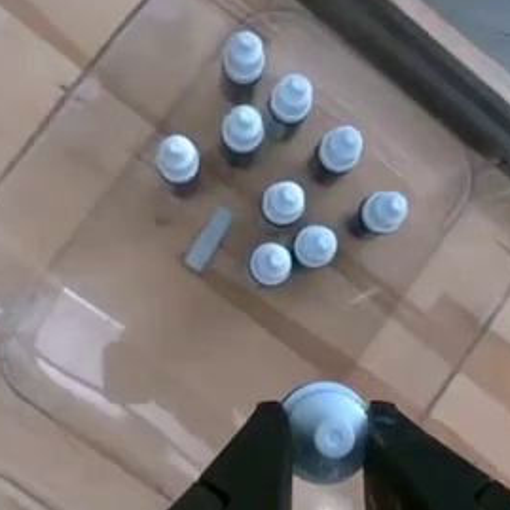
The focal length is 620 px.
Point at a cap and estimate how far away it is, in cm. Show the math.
Location: (292, 90)
Edges: (291, 74), (291, 124)
Span in the image = 124 - 74 = 50 px
Actual span ~ 2.1 cm
Depth = focal length * actual span / span in the image = 620 * 2.1 / 50 = 26.0 cm
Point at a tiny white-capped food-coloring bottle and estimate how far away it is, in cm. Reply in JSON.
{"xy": [175, 152], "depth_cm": 25.4}
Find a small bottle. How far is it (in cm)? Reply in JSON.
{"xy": [243, 57], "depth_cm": 25.7}
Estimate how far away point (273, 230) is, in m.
0.30
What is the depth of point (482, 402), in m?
0.32
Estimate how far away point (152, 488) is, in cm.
29.4
